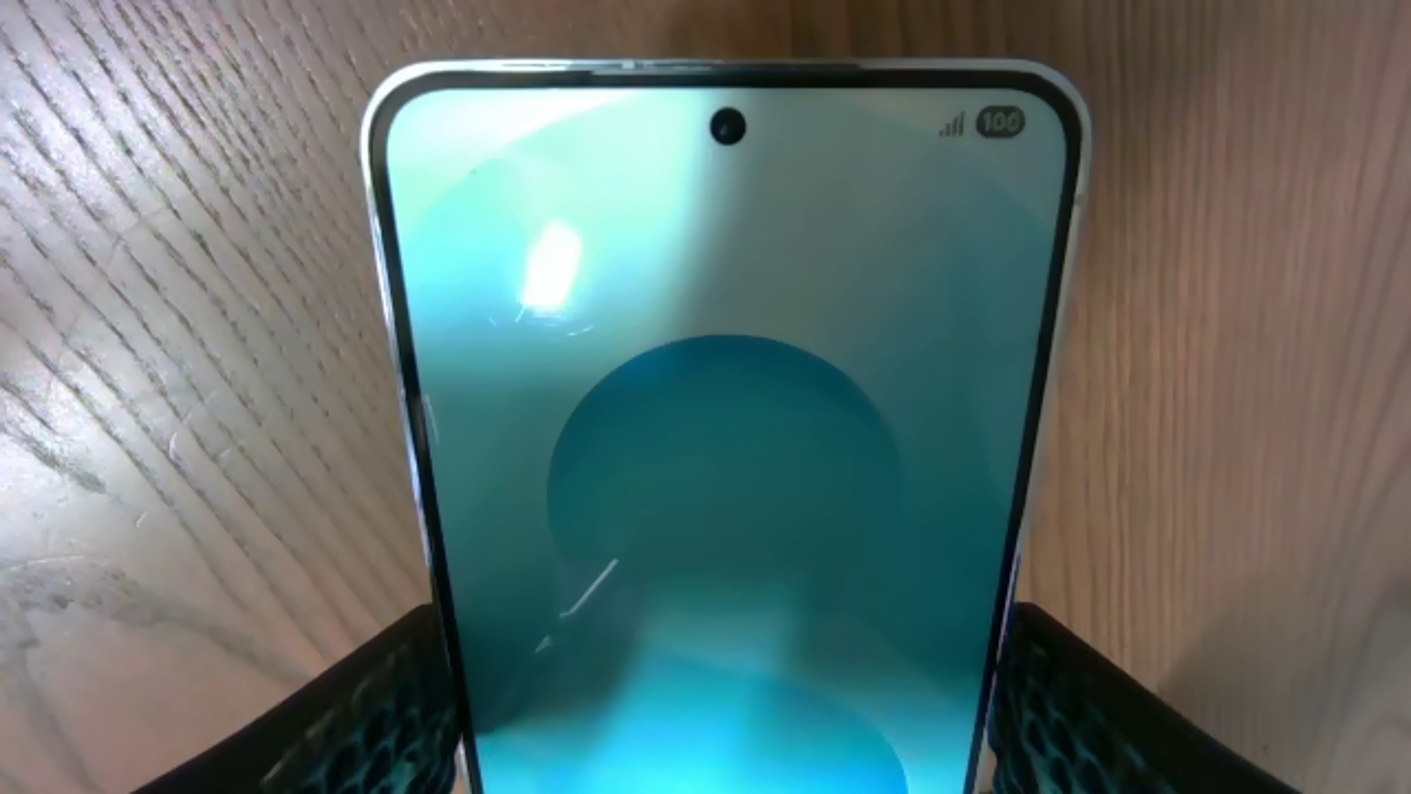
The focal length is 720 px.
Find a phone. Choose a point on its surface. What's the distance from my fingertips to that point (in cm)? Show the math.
Where the fingertips would meet: at (703, 651), depth ~ 9.5 cm
Phone: at (722, 256), depth ~ 7.4 cm
Ahead = object depth - fingertip depth = 7.4 - 9.5 = -2.1 cm
Right of the fingertips ~ 0.2 cm
Down from the fingertips ~ -4.8 cm
Straight-line distance = sqrt(ahead**2 + right**2 + down**2) = sqrt((-2.1)**2 + 0.2**2 + (-4.8)**2) = 5.2 cm
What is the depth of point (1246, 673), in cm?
36.4
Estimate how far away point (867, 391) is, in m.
0.08
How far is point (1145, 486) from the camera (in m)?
0.28
